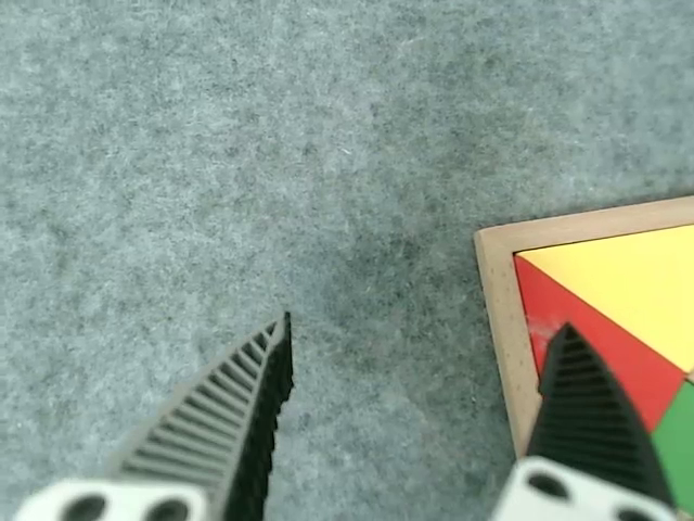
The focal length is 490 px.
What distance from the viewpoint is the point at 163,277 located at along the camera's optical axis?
0.551 feet

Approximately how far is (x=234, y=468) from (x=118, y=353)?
0.103 meters

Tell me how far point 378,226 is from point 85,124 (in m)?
0.109

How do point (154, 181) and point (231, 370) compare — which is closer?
point (231, 370)

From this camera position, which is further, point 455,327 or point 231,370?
point 455,327

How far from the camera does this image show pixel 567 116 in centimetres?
17.2

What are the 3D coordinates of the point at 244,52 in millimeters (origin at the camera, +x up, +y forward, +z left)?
(72, 177, 33)

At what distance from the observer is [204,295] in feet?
0.548

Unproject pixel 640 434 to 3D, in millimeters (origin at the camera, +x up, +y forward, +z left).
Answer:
(-28, 78, -48)

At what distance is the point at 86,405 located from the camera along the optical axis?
162 millimetres

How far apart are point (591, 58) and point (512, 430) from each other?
0.429 ft

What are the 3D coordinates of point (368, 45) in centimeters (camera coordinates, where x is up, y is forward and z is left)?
(7.5, 17.6, -1.1)

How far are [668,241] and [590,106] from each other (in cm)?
5.3

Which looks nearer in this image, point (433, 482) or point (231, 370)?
point (231, 370)

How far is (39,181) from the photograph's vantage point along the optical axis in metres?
0.172

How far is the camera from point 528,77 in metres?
0.173

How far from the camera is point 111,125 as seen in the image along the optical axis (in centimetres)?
17.4

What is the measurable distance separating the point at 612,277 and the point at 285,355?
10.4 cm

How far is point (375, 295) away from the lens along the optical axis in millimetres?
166

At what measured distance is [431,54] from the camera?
17.5 centimetres

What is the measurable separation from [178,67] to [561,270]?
0.146 meters
